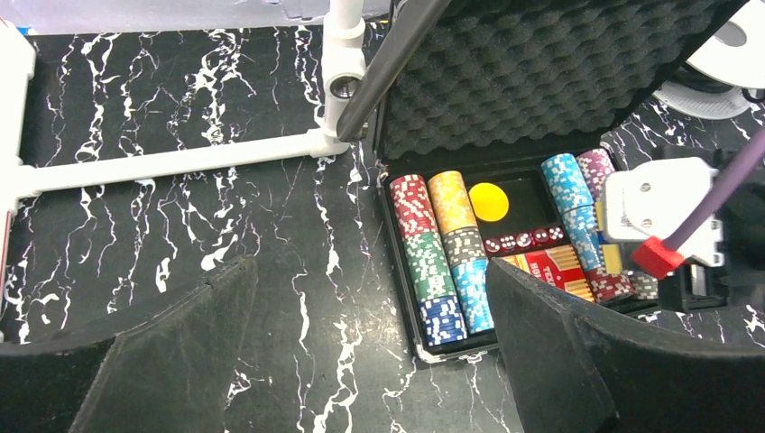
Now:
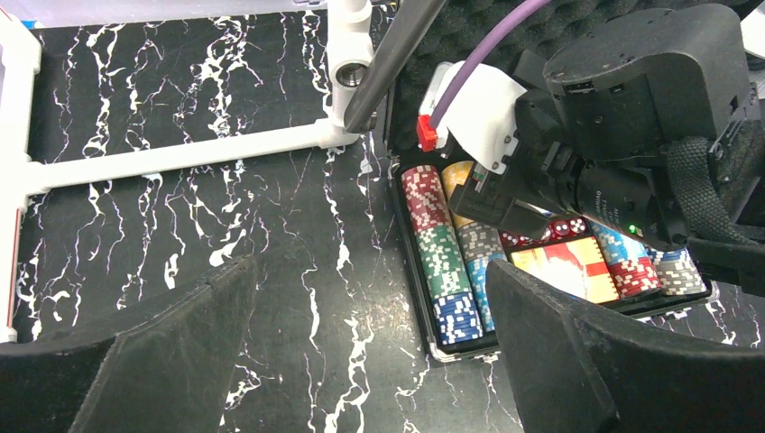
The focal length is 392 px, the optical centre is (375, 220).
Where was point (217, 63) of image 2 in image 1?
[211, 73]
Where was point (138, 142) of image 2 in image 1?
[131, 148]
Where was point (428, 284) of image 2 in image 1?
[415, 288]
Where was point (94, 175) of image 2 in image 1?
[86, 179]
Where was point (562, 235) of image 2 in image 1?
[542, 243]
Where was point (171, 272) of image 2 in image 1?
[163, 276]
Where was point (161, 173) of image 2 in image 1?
[154, 179]
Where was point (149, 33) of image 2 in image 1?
[144, 43]
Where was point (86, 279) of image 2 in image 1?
[76, 282]
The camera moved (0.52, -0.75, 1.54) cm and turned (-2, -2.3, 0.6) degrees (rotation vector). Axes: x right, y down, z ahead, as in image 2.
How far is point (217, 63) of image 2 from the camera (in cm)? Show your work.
Match in image 1: (211, 73)
Lens distortion: small
Corrected for the turn = (211, 73) rotated by (2, 2.3, -0.6) degrees = (226, 61)
Disparity in x = 226 - 217 = 9 px, too small to triangulate
Depth ≈ 49.5 cm
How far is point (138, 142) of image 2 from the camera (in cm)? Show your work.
Match in image 1: (131, 148)
Lens distortion: small
Corrected for the turn = (131, 148) rotated by (2, 2.3, -0.6) degrees = (150, 138)
Disparity in x = 150 - 138 = 12 px
Pixels from centre = 150 - 375 = -225 px
Depth = (focal length * move right - pixels from centre * move ahead) / disparity = (392 * 0.52 - (-225) * 1.54) / 12 = (203.84 - (-346.5)) / 12 = 550.34 / 12 = 45.9 cm
